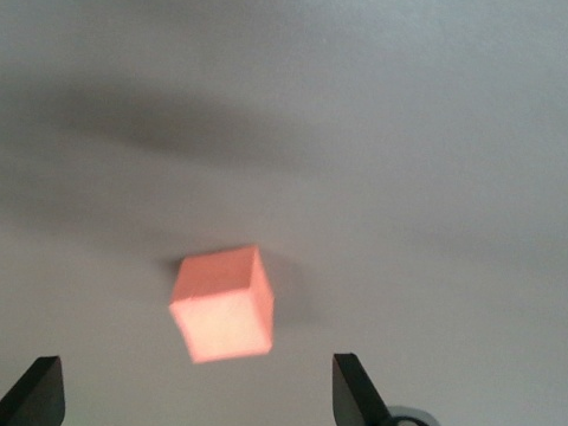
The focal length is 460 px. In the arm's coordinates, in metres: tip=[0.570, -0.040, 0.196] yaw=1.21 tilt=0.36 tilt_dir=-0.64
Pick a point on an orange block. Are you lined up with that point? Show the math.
Orange block: pixel (221, 301)
Spot straight below the gripper: (239, 155)
Gap right in the image ≈ -0.007 m
Gap up in the image ≈ -0.088 m
Image right, in the arm's axes = (cos(yaw), sin(yaw)) = (cos(1.21), sin(1.21)) = (0.353, 0.936)
Image up, in the arm's axes = (-sin(yaw), cos(yaw)) = (-0.936, 0.353)
Move = gap right * image right + gap up * image up = -0.007 * (0.353, 0.936) + (-0.088) * (-0.936, 0.353) = (0.080, -0.038) m
Goal = tip + move = (0.570, -0.040) + (0.080, -0.038) = (0.650, -0.078) m
Distance to move = sqrt(0.080^2 + (-0.038)^2) = 0.089 m
Lined up (within 0.02 m)? 0.089 >= 0.02, so no
